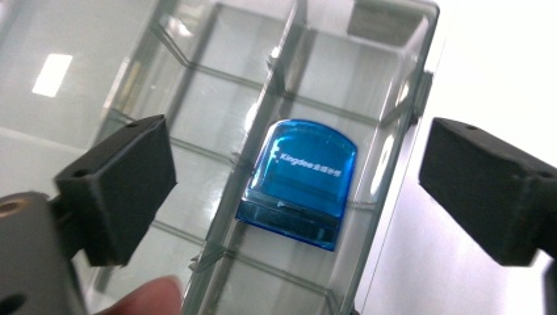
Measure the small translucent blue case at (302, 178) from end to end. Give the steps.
Physical size ≈ 5.9 cm
Opposite edges: (284, 235), (321, 123)
Apparent size = √((321 - 284)² + (235 - 123)²) = 118 px
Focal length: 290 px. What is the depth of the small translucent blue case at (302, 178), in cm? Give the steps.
Distance from the camera = focal length × physical size / apparent size = 290 × 5.9 / 118 = 14.5 cm
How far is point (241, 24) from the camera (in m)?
0.182
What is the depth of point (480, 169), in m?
0.073
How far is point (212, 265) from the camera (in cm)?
15.6
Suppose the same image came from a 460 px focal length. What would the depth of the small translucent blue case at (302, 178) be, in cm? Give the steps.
Distance from the camera = focal length × physical size / apparent size = 460 × 5.9 / 118 = 23.0 cm
